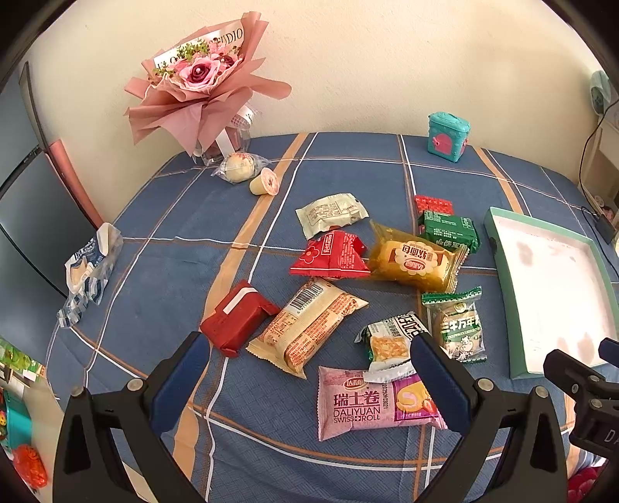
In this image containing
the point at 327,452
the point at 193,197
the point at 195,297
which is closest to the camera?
the point at 327,452

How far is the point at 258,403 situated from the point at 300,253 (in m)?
0.18

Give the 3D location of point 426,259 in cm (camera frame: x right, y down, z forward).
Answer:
(11.0, -0.6, 20.4)

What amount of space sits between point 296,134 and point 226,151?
7.43 inches

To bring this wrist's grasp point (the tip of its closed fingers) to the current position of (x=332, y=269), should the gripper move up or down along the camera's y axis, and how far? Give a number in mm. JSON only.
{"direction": "up", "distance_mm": 32}

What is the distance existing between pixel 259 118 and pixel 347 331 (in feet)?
1.91

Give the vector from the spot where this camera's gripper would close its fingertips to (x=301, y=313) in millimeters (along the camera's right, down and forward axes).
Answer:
(-6, 6, 73)

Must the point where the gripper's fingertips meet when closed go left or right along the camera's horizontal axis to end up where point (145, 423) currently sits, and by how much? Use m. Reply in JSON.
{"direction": "left", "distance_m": 0.047}

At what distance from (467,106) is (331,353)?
62.6cm

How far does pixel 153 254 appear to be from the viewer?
0.33 metres

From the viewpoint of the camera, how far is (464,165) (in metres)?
0.37

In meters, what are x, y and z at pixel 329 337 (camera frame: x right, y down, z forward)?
(0.020, 0.069, 0.222)

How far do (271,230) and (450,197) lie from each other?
0.28 meters

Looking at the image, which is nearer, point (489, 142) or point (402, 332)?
point (402, 332)

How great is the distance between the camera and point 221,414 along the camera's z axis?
0.18 meters

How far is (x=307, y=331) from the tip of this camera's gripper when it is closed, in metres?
0.07

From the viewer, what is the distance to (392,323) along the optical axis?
19.4cm

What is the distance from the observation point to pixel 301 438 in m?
0.16

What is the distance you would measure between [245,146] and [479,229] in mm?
516

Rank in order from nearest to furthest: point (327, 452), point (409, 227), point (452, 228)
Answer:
point (327, 452) < point (452, 228) < point (409, 227)

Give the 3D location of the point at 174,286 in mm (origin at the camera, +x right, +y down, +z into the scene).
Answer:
(-179, 27, 281)

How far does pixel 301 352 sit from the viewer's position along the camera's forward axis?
0.18m

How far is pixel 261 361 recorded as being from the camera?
0.21 meters

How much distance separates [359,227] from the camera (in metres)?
0.30

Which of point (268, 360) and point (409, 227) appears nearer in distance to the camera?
point (268, 360)

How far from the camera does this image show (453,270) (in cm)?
20.3
